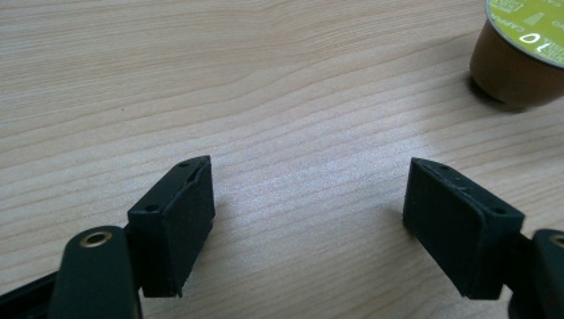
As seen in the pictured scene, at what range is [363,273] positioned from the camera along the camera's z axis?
97 millimetres

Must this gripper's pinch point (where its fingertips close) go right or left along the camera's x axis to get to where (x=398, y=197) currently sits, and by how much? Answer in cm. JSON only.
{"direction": "right", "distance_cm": 3.5}

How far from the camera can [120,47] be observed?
150 millimetres

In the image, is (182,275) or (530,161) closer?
(182,275)

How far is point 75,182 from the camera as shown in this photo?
0.113m

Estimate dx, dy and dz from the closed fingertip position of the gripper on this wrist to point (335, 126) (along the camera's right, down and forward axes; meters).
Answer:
(0.014, -0.022, 0.013)

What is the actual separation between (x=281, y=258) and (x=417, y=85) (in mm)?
103

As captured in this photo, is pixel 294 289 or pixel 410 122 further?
pixel 410 122

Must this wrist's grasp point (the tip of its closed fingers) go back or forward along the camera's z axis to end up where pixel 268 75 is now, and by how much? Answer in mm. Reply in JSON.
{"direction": "forward", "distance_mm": 28}

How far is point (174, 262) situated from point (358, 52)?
132 mm

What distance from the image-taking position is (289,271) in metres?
0.098

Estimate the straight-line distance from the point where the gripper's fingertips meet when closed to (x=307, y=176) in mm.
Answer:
2

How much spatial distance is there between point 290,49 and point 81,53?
0.108 meters

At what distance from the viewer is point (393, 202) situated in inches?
4.32

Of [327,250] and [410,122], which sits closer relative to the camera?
[327,250]

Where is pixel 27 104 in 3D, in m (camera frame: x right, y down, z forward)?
(-0.117, -0.025, 0.131)

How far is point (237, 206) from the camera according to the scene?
0.357 ft

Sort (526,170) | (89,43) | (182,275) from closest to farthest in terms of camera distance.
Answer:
(182,275), (526,170), (89,43)

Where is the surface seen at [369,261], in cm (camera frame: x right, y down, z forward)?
(3.0, 3.5, 9.9)

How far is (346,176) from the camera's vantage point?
0.115m

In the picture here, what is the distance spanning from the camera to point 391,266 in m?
0.098

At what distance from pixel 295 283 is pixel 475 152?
0.092 meters

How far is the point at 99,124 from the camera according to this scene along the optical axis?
12.6 cm

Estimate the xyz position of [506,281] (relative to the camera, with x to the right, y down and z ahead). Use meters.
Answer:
(0.048, 0.026, 0.061)

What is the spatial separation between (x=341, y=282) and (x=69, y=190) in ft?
0.352

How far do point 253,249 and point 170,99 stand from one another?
7.9 cm

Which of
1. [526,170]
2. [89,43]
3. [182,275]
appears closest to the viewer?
[182,275]
